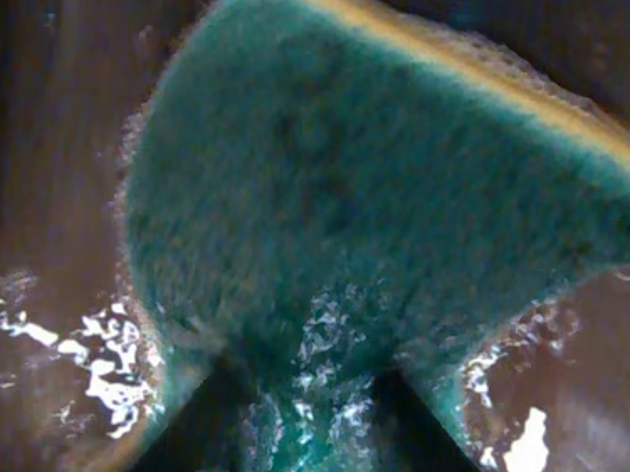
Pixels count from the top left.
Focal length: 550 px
The alignment correction needed for the sponge seen at (382, 188) in the end effector's frame is 12 mm right and 37 mm up.
